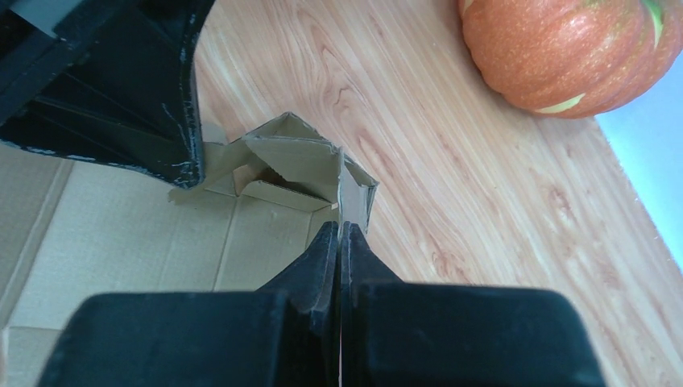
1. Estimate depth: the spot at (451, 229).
12.9 in
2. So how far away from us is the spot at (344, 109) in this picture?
11.9 in
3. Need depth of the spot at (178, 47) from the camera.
4.0 in
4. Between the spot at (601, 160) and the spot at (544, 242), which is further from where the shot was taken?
the spot at (601, 160)
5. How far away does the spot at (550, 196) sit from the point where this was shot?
15.7 in
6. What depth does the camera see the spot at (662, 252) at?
18.7 in
